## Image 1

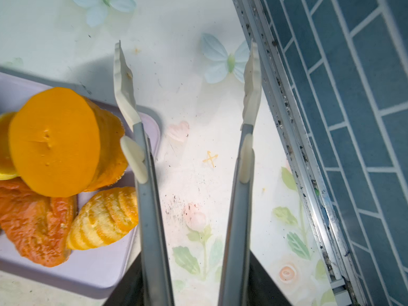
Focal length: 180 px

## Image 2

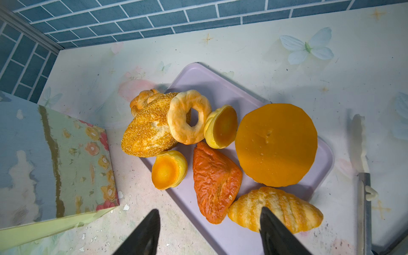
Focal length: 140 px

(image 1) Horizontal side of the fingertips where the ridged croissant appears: left
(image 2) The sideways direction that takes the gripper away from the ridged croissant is left.
